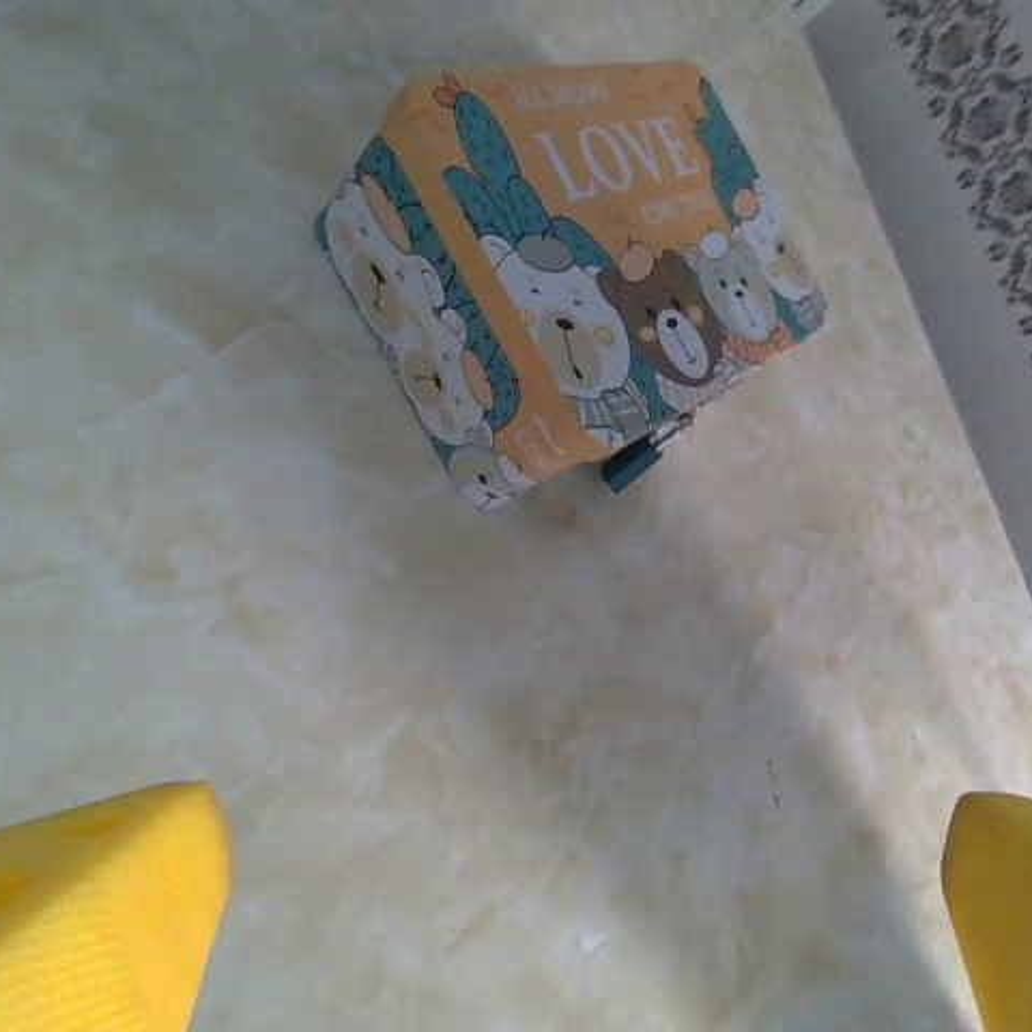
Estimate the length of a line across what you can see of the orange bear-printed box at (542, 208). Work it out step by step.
Actual span ≈ 12.6 cm
Edges: (468, 74), (661, 422)
Span in the image = √((661 − 468)² + (422 − 74)²) = 398 px
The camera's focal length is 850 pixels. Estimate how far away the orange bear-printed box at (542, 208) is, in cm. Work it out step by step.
Depth = focal length × actual span / span in the image = 850 × 12.6 / 398 = 26.9 cm
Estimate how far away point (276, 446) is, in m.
0.270
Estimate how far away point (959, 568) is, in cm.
53.1
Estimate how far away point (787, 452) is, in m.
0.449
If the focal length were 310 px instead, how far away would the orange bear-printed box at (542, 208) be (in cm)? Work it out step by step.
Depth = focal length × actual span / span in the image = 310 × 12.6 / 398 = 9.8 cm
